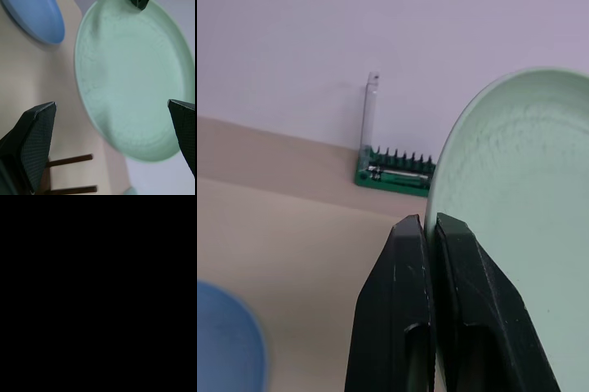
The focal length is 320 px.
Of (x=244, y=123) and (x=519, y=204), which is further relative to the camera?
(x=244, y=123)

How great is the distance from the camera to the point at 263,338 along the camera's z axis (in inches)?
9.47

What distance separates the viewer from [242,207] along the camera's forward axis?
1.304 ft

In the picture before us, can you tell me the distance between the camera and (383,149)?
0.601 m

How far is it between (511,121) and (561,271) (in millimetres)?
70

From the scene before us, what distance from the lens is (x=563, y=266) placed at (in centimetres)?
14.1

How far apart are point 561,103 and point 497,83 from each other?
1.92 inches

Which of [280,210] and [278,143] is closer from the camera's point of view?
[280,210]

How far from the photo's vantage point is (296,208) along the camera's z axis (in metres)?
0.421

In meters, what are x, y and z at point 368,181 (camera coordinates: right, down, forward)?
(-0.038, -0.022, 0.501)

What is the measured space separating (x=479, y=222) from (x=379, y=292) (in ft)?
0.237

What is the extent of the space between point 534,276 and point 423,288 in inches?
3.38

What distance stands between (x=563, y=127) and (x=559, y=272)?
7.4 cm

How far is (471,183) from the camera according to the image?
0.129 metres

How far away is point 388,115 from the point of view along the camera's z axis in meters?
0.566

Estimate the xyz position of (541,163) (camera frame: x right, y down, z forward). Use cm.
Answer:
(7.1, -1.6, 15.3)

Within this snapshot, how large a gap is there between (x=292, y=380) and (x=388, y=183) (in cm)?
31.8

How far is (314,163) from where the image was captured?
53.4cm

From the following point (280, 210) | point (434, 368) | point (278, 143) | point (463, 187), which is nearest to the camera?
point (434, 368)

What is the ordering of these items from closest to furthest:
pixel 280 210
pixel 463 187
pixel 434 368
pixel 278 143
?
pixel 434 368 → pixel 463 187 → pixel 280 210 → pixel 278 143

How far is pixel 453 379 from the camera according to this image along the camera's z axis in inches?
2.64

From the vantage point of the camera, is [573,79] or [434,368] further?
[573,79]

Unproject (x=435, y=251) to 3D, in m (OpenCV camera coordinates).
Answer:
(0.011, 0.014, 0.084)
